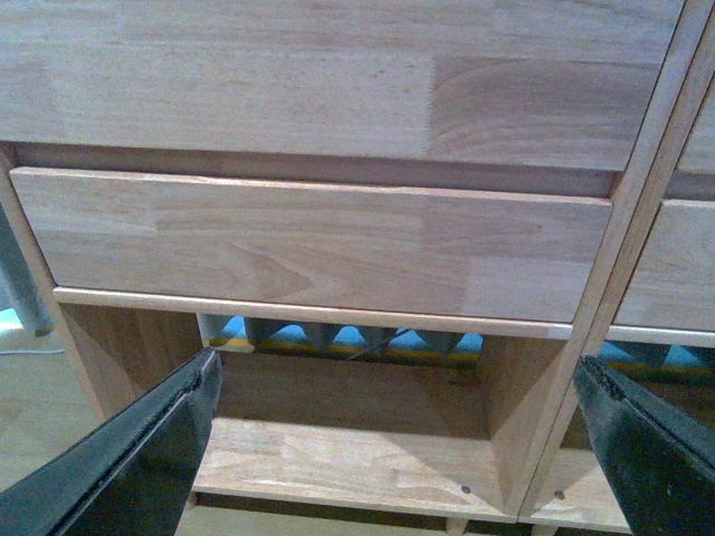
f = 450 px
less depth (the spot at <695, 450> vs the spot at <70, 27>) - the spot at <695, 450>
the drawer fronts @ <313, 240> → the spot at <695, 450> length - 14 in
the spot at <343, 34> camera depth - 13 in
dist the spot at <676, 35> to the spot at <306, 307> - 15 in
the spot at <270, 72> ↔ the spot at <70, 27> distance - 6 in
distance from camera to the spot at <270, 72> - 13 in
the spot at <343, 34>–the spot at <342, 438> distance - 24 in
